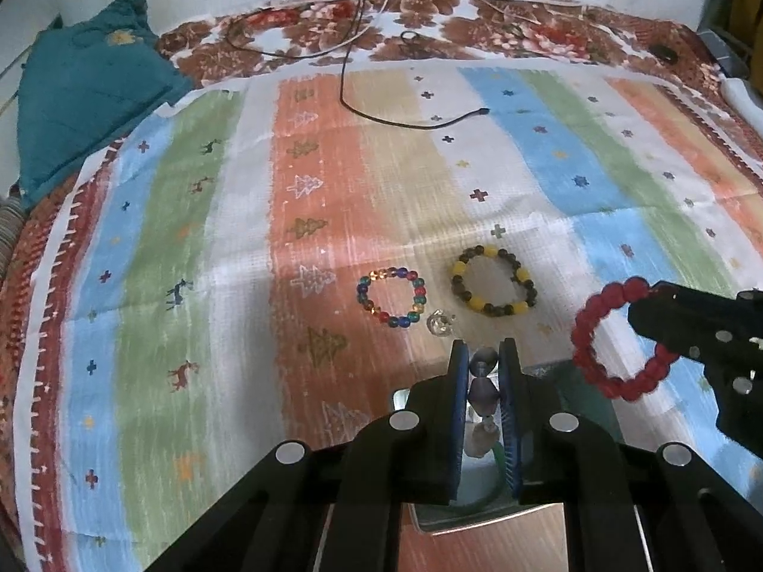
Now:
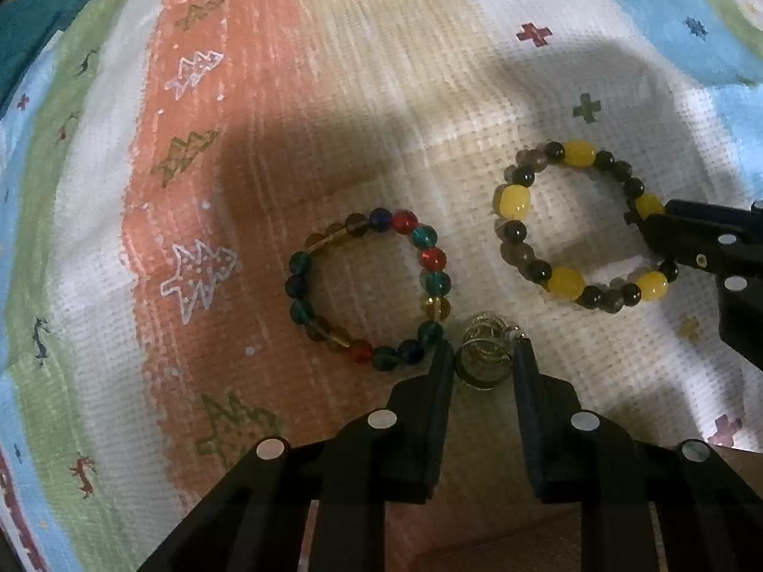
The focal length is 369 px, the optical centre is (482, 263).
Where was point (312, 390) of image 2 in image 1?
[364, 329]
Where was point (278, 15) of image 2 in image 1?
[353, 168]
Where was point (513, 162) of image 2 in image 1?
[461, 253]
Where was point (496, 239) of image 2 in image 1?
[450, 284]
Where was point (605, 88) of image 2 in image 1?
[508, 222]
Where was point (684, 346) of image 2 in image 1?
[541, 336]
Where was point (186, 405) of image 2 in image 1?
[296, 330]
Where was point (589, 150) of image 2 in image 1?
[495, 249]
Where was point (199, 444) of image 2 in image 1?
[300, 347]
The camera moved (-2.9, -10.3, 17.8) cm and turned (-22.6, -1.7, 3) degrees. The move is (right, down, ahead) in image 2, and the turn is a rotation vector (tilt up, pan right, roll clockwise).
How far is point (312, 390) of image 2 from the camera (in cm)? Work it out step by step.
Match in image 1: (364, 329)
Lens distortion: too large to triangulate
Depth by eye ≈ 11.7 cm
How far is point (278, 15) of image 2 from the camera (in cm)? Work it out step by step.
Match in image 1: (353, 168)
Lens distortion: too large to triangulate
Depth by eye ≈ 15.7 cm
